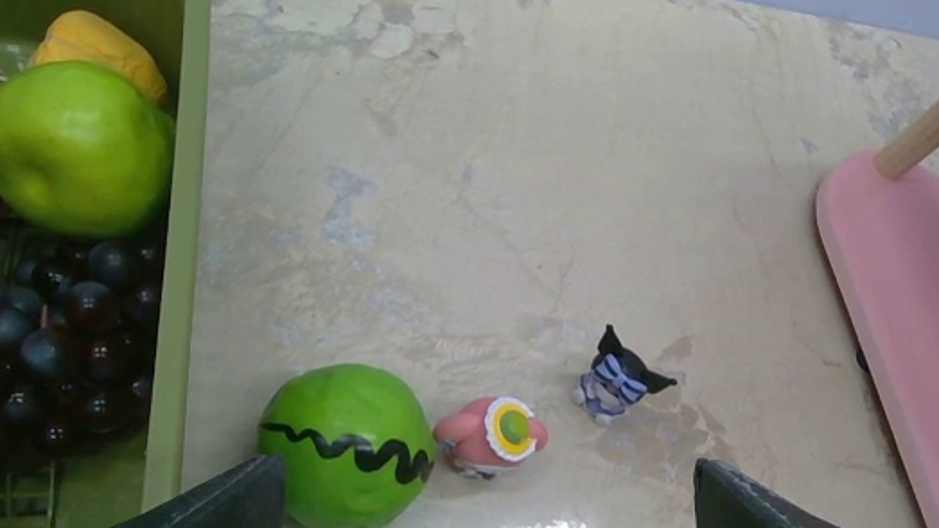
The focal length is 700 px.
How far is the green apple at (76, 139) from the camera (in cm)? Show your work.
True size ≈ 6.9 cm
Edges: (76, 61), (76, 236)
Apparent size = 236 − 61 = 175 px
Depth = focal length × true size / apparent size = 700 × 6.9 / 175 = 27.6 cm
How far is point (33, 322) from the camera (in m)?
0.273
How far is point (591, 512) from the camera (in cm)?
41.1
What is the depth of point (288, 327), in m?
0.396
